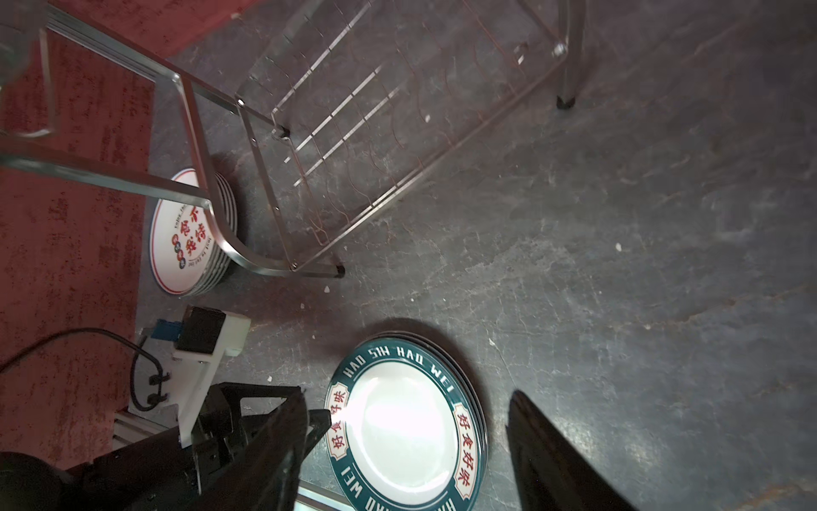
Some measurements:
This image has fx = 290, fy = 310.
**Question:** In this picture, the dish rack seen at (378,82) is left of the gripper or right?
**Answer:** Looks like left.

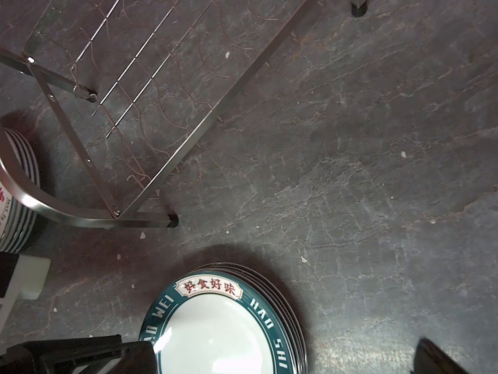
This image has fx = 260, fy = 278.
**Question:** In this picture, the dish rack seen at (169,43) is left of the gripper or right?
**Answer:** Looks like left.

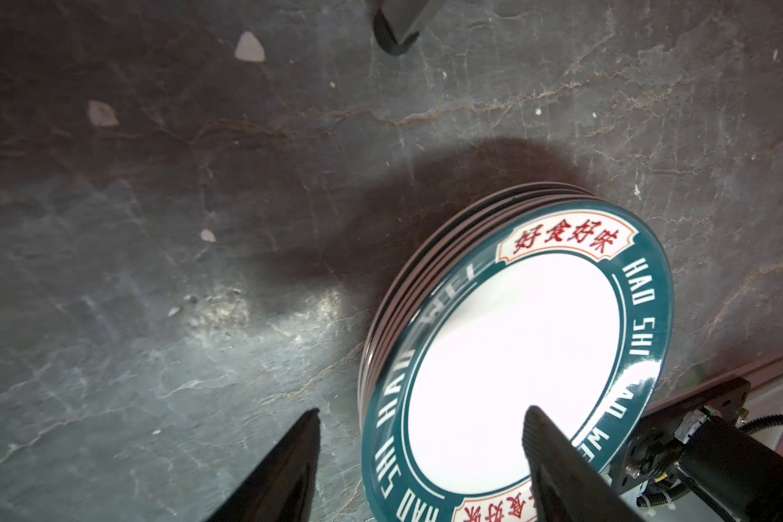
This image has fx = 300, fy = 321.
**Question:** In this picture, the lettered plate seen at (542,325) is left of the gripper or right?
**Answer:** Looks like right.

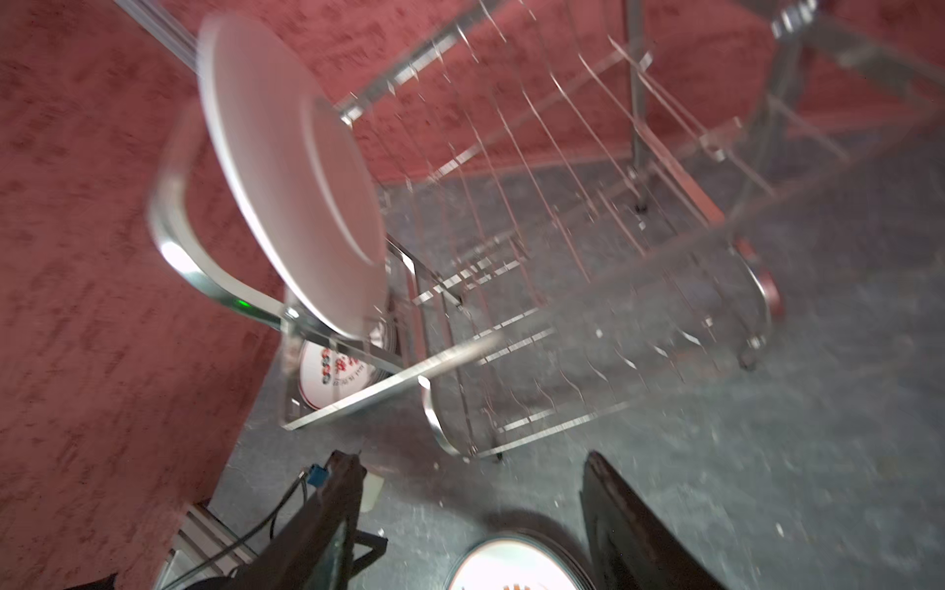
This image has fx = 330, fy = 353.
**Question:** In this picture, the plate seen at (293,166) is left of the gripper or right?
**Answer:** Looks like left.

